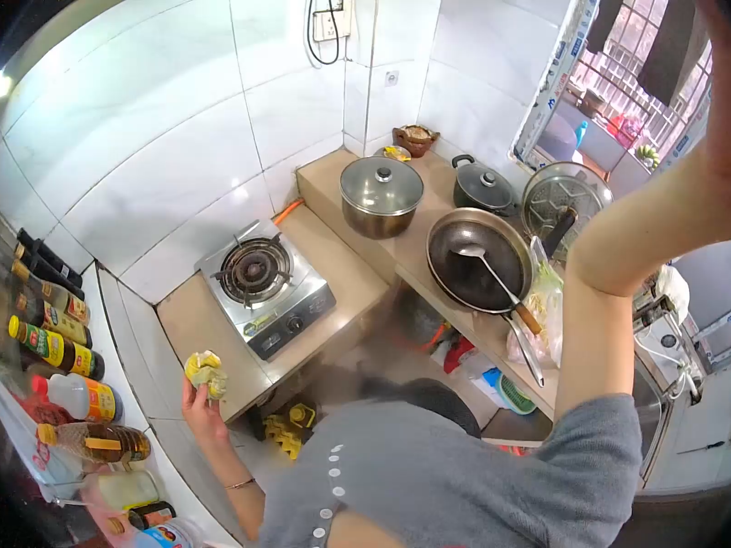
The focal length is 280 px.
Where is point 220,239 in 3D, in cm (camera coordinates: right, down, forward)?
(-50.9, -11.7, 88.9)

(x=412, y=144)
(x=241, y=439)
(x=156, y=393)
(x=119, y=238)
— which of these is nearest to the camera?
(x=156, y=393)

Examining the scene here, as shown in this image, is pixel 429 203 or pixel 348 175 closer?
pixel 348 175

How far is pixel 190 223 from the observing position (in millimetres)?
786

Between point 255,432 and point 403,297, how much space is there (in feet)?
2.46

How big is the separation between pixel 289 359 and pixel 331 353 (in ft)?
1.19

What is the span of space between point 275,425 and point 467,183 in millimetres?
1165

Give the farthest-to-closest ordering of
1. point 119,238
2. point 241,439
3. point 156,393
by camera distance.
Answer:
point 241,439
point 119,238
point 156,393

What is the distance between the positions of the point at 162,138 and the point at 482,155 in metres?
0.99

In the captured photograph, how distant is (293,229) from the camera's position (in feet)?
3.24

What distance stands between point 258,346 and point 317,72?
2.659ft

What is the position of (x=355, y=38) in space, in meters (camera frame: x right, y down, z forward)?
(-0.034, -0.668, 0.589)

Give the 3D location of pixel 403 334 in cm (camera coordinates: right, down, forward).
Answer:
(17.0, 27.3, 124.2)

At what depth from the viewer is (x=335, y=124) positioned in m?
0.87

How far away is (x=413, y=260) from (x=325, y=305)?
0.964 ft

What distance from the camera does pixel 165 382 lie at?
0.55m

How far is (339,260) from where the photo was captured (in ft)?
3.01

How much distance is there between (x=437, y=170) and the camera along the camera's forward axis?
95.8 cm

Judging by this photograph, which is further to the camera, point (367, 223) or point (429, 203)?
point (429, 203)

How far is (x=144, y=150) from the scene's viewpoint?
18.39 inches

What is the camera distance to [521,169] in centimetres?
77.4

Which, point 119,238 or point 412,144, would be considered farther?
point 412,144

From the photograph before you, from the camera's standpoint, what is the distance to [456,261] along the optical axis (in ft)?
2.54
